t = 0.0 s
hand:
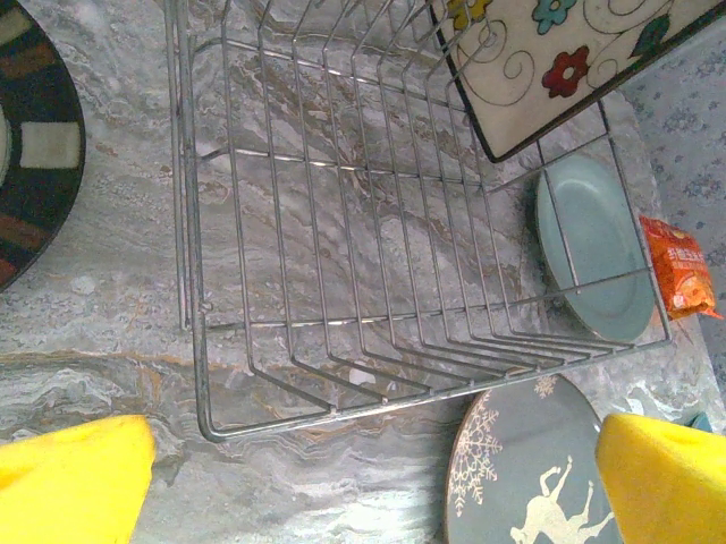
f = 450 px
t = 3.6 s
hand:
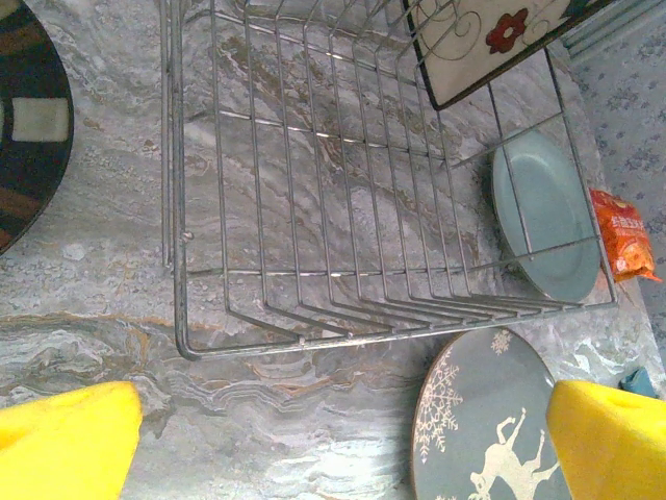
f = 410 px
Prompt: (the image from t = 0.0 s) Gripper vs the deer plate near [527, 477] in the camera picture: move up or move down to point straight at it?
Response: down

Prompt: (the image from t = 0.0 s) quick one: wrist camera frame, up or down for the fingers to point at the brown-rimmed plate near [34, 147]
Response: up

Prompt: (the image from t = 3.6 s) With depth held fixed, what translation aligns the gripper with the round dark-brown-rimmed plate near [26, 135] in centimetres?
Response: left by 17 centimeters, up by 3 centimeters

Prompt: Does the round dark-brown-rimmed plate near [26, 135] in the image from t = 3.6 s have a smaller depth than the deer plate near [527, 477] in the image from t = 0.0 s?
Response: yes

